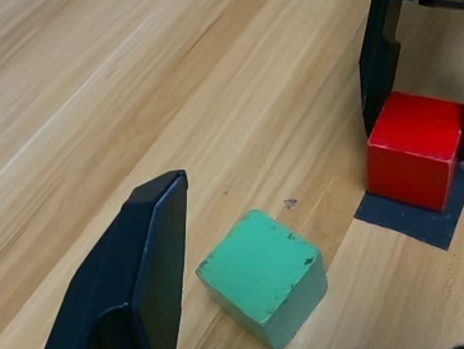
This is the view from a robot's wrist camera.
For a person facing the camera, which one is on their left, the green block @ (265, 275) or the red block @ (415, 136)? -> the red block
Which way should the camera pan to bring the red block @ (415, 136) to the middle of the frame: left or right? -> right
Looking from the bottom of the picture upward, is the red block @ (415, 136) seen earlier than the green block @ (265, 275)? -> no
